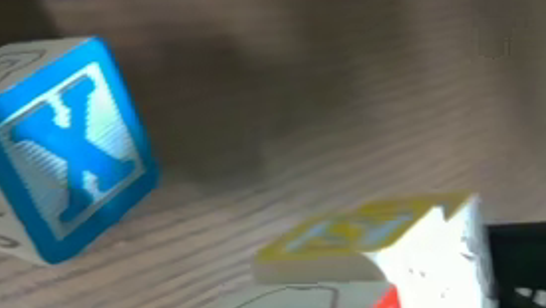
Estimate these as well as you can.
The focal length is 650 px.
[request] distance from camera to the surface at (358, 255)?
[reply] 0.120 m.
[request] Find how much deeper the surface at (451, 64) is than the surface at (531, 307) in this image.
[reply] 0.122 m.
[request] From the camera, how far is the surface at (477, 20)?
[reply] 0.305 m.
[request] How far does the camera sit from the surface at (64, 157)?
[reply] 0.107 m.
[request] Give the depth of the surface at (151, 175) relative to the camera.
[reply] 0.122 m.
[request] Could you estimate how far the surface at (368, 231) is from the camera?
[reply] 0.134 m.
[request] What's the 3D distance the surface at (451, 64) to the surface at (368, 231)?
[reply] 0.172 m.
